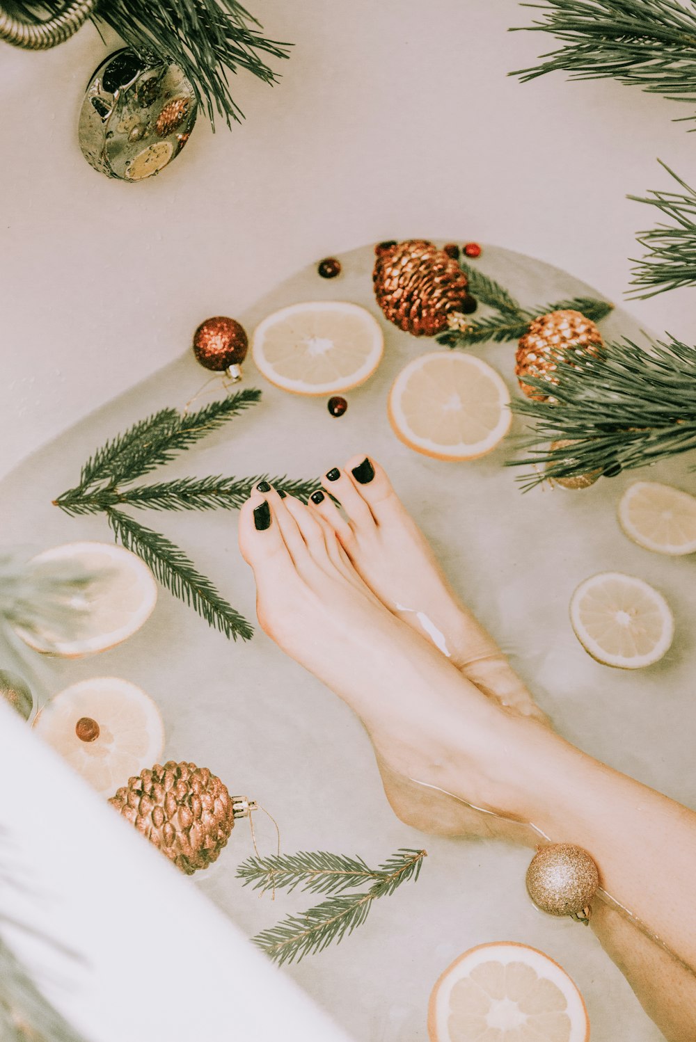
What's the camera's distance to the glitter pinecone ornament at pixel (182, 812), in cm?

49.7 cm

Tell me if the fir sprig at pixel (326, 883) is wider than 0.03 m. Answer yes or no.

yes

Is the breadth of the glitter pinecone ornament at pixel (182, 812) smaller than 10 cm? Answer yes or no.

yes

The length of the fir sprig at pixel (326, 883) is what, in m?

0.106 m

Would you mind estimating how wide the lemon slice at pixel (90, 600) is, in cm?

8.4 cm

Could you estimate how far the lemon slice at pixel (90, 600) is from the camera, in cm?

54.3 cm

